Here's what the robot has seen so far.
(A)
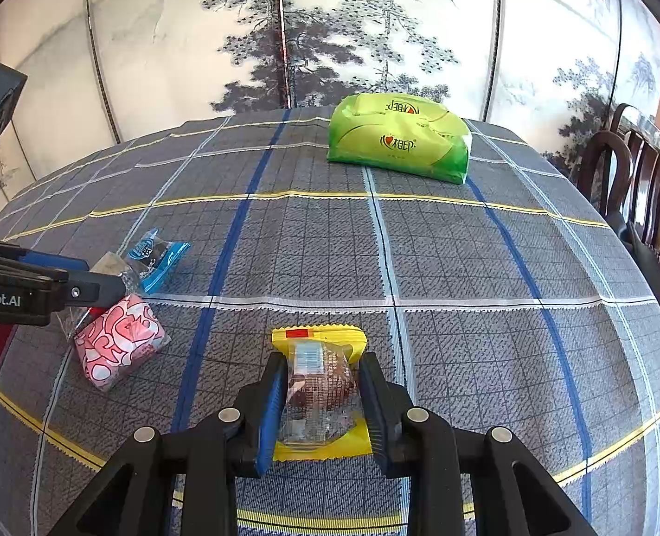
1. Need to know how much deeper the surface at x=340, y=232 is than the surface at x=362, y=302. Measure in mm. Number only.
41
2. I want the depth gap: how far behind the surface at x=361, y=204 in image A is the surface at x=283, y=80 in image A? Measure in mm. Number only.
291
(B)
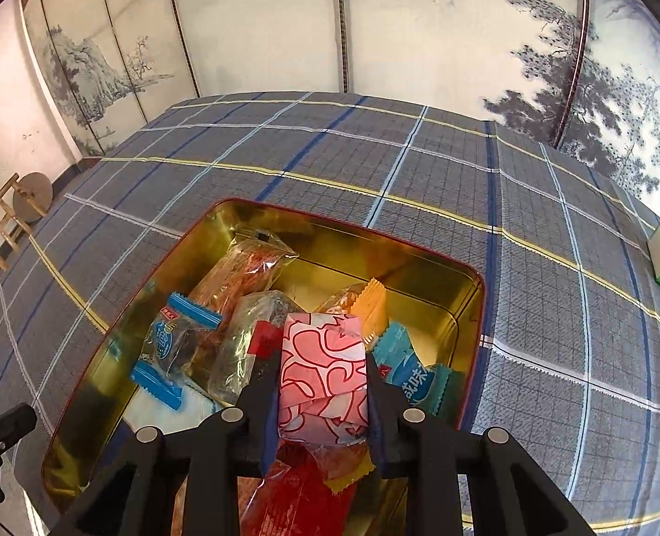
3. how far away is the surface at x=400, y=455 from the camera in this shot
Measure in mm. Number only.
61
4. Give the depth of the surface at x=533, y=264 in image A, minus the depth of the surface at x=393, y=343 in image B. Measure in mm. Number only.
41
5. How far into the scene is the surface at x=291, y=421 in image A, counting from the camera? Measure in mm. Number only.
93
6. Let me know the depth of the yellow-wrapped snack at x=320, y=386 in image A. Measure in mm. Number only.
97
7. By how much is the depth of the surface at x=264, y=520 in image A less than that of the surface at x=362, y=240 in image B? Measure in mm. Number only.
84
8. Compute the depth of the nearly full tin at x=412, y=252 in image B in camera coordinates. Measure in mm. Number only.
150
